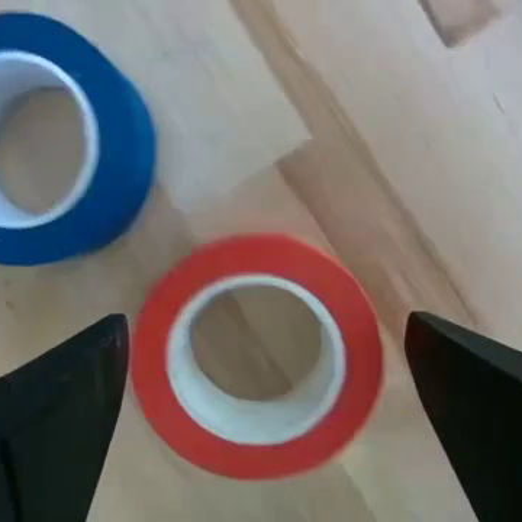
Q1. Measured against the red tape roll at column 248, row 440, does the blue tape roll at column 23, row 35 sit left or right in the frame?
A1. left

Q2. In the image, should the red tape roll at column 248, row 440 move up or down to reach the blue tape roll at column 23, row 35?
A2. up

